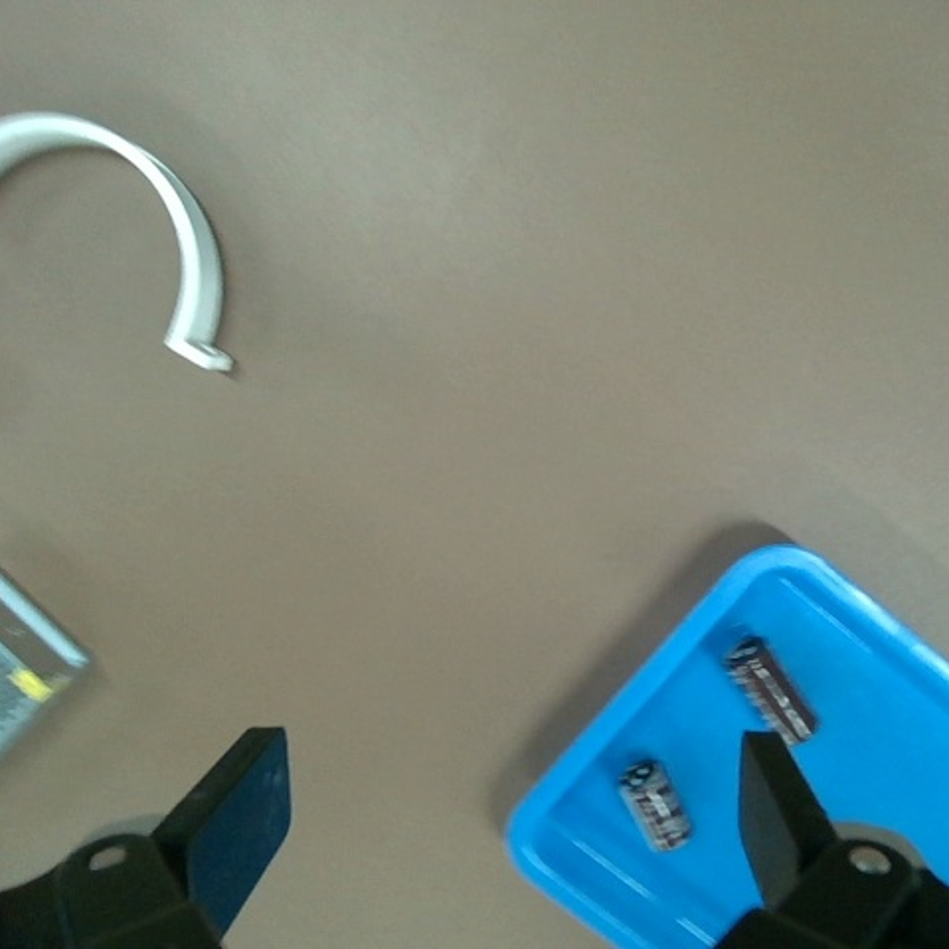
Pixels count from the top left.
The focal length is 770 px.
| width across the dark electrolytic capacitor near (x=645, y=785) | 2.8 cm |
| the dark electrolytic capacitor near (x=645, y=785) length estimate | 5.3 cm |
